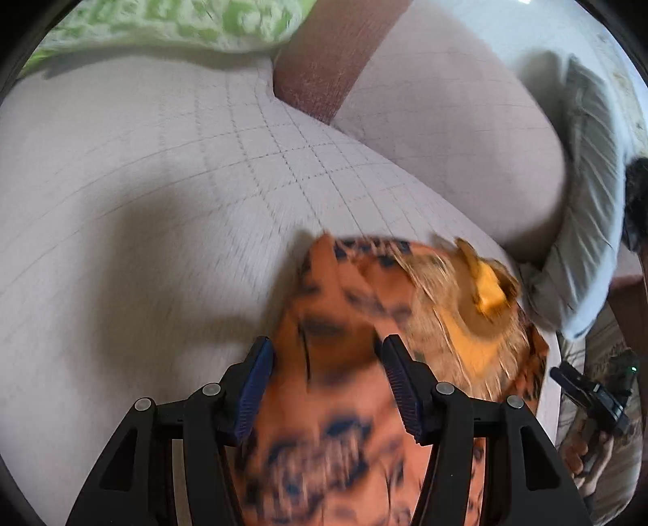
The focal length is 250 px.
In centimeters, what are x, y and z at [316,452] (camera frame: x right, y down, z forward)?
(-0.4, 8.5, 9.7)

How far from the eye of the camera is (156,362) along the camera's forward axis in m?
0.111

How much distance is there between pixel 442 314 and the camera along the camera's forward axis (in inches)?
8.36

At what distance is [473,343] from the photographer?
23.0cm

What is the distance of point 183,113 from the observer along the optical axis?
0.160 metres

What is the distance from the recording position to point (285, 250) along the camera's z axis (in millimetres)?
171

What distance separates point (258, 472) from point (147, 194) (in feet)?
0.595

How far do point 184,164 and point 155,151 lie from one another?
31 millimetres

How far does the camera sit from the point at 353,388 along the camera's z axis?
11.4cm

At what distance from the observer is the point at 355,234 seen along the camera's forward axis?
0.209m

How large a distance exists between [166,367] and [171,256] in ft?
0.222

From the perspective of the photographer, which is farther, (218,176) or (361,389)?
(218,176)

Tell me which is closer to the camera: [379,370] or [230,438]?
[230,438]

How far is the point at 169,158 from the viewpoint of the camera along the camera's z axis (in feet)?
0.483

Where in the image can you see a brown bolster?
(324,60)

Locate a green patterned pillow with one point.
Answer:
(170,20)

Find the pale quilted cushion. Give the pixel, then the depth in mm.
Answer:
(141, 202), 131 mm

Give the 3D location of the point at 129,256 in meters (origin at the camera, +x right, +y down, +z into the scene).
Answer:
(-0.121, -0.011, 0.120)

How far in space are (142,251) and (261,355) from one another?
4.04 inches
